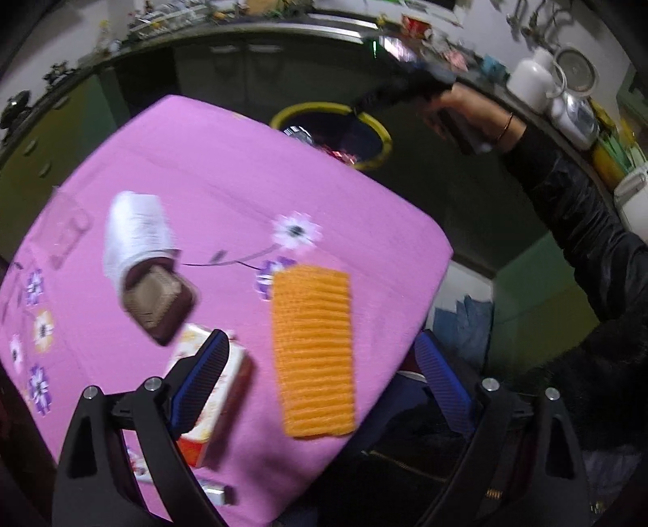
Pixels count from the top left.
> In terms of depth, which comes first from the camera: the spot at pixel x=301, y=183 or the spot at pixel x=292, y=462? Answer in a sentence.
The spot at pixel x=292, y=462 is closer.
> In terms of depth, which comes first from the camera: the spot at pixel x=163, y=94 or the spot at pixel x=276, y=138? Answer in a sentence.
The spot at pixel x=276, y=138 is closer.
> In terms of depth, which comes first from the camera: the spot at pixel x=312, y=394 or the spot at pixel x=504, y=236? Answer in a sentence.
The spot at pixel x=312, y=394 is closer.
